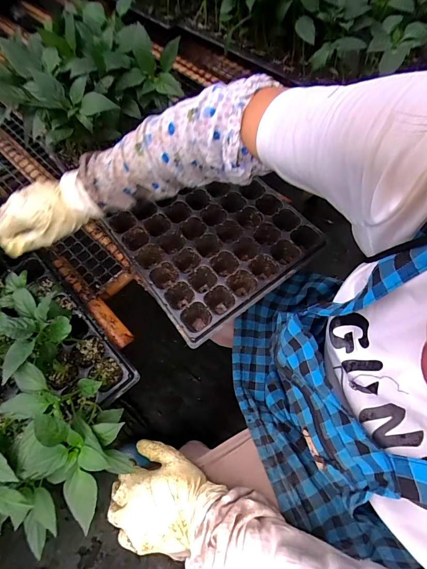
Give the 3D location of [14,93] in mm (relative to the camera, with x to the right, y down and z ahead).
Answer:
(-296, -284, 474)

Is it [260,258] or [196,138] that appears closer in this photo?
[196,138]

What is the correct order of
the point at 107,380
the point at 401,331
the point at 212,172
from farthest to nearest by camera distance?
the point at 107,380 > the point at 212,172 > the point at 401,331

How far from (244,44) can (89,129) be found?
1.572ft

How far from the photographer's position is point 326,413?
0.34 m

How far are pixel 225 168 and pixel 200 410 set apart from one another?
0.67m

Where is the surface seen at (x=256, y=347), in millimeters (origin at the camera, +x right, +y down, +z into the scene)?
(77, 113, 572)

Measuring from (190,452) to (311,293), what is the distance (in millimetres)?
333

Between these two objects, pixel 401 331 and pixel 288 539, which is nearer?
pixel 401 331

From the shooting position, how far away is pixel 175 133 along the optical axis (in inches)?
13.50

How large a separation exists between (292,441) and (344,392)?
0.482 feet

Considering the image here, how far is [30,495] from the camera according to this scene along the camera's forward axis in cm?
32.5

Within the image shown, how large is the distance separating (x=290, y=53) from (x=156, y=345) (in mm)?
789

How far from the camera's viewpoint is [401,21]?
54.3 centimetres

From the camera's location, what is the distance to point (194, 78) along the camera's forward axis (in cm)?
75.8

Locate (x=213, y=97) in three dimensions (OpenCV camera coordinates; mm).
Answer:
(0, -193, 329)

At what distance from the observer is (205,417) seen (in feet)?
2.73

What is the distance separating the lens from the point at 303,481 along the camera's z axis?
395 millimetres

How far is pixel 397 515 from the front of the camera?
10.29 inches

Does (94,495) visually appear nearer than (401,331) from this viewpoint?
No

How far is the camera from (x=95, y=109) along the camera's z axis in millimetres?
465

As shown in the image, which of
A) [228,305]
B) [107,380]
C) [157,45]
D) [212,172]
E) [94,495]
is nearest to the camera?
[94,495]

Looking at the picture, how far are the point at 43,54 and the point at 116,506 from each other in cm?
62.3
